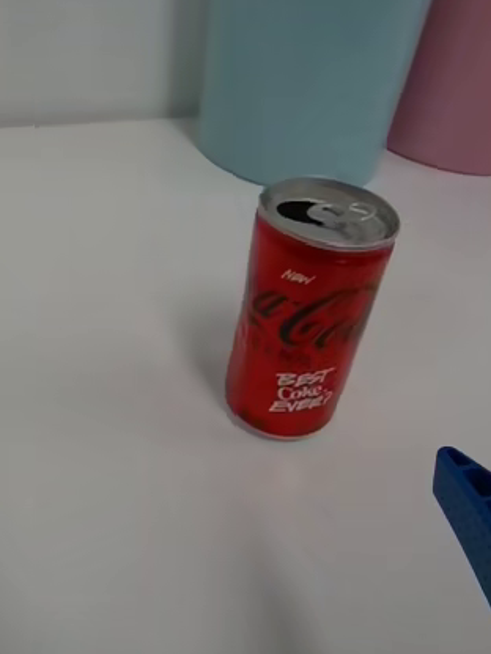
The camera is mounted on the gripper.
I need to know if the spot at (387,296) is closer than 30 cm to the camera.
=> No
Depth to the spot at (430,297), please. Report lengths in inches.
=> Around 14.7 in
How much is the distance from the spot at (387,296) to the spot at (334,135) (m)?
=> Around 0.134 m
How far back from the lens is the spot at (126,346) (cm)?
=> Around 30.2 cm
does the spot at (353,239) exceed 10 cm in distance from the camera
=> Yes
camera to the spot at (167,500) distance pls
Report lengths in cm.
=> Around 23.7 cm
